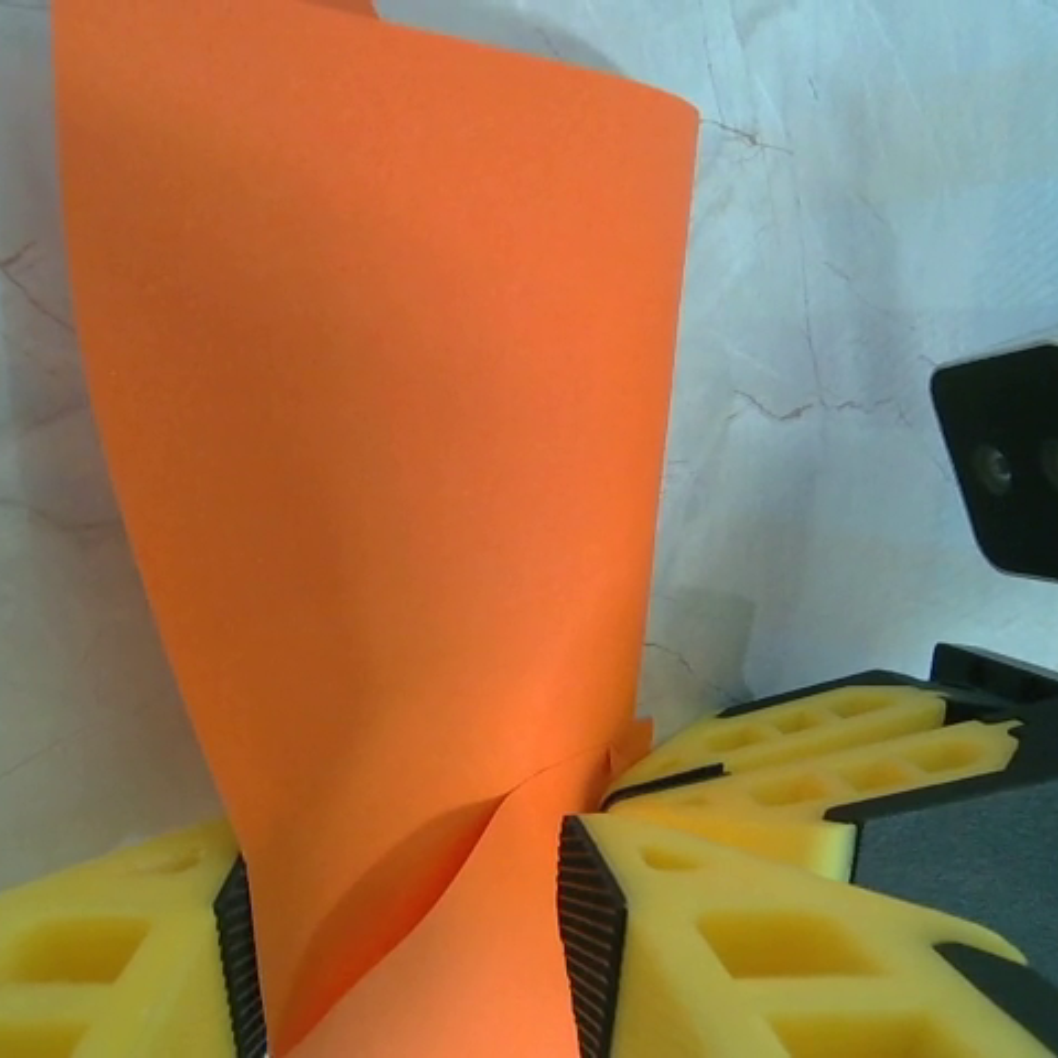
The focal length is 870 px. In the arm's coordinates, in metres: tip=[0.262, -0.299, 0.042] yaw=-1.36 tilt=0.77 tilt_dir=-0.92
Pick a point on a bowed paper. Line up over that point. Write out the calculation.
Bowed paper: at (382, 441)
Going straight down, the gripper lands at: (337, 810)
Error right in the picture ~ 0.008 m
Error up in the picture ~ 0.043 m
Picture right, in the arm's axes = (cos(yaw), sin(yaw)) = (cos(-1.36), sin(-1.36)) = (0.209, -0.978)
Picture up, in the arm's axes = (-sin(yaw), cos(yaw)) = (0.978, 0.209)
Move = error right * picture right + error up * picture up = 0.008 * (0.209, -0.978) + 0.043 * (0.978, 0.209) = (0.044, 0.001) m
Goal = tip + move = (0.262, -0.299) + (0.044, 0.001) = (0.306, -0.298) m
Distance to move = sqrt(0.044**2 + 0.001**2) = 0.044 m
Lined up to begin with (within 0.02 m)? 0.044 >= 0.02, so no
